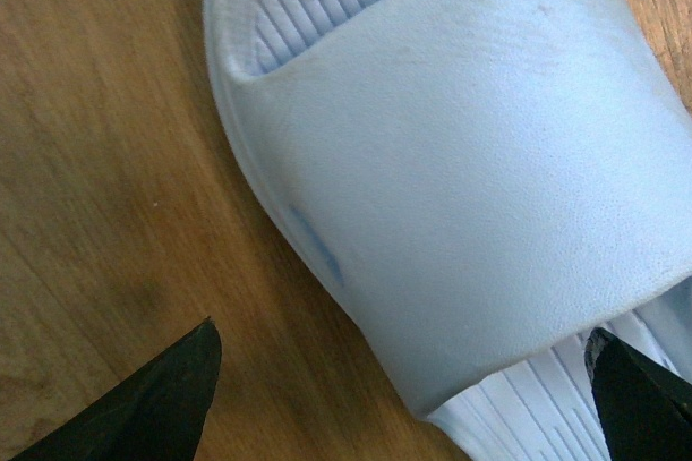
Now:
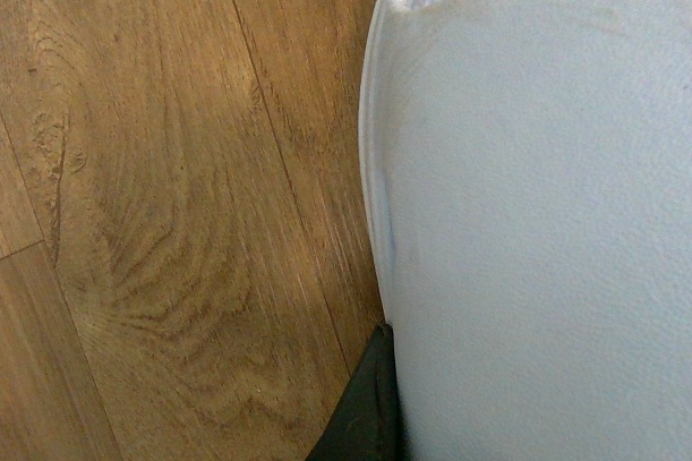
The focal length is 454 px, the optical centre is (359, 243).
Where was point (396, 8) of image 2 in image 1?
moved
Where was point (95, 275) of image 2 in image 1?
out of view
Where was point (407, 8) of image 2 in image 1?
moved
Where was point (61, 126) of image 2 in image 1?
out of view
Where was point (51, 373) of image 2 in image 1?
out of view
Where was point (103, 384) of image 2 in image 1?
out of view
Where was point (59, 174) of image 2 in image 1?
out of view
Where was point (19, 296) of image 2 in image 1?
out of view
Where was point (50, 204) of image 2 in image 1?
out of view
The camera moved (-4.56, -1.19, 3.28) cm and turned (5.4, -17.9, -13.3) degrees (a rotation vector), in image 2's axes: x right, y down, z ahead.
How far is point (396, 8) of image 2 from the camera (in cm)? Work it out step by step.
Same point in image 1: it moved, so can't triangulate
Estimated depth ≈ 8.9 cm
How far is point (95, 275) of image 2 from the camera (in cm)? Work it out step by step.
Same point in image 1: out of view, so can't triangulate
Estimated depth ≈ 15.5 cm
